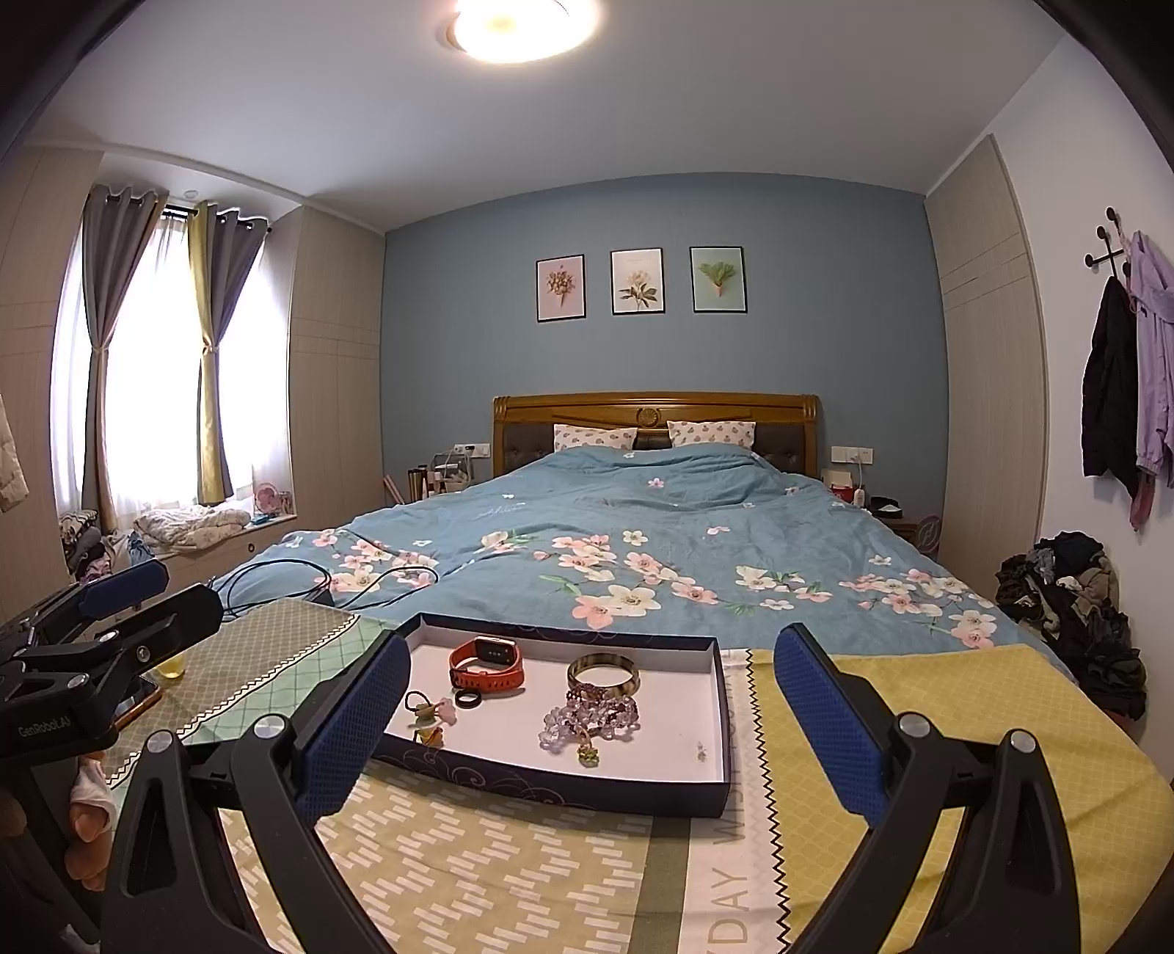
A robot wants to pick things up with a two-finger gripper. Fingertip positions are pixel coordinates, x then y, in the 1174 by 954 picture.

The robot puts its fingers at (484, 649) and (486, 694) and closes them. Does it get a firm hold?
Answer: Yes

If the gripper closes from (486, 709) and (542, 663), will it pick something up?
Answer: No

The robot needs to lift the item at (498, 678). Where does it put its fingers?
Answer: [[440, 674], [533, 664]]

